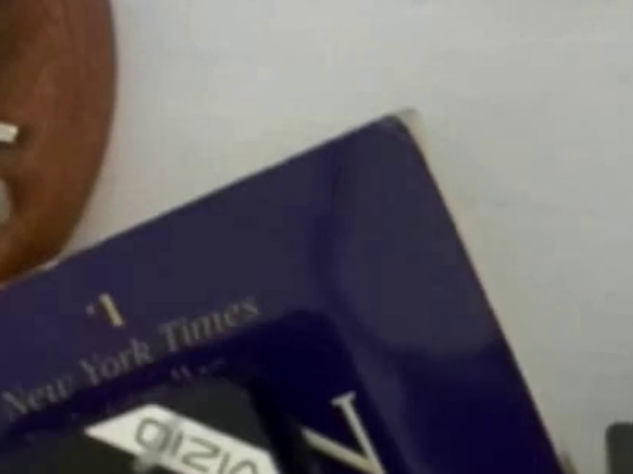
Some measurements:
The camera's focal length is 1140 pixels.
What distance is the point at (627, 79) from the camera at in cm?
17.7 cm
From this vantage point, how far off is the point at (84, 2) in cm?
18.4 cm
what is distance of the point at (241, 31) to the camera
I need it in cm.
19.0 cm
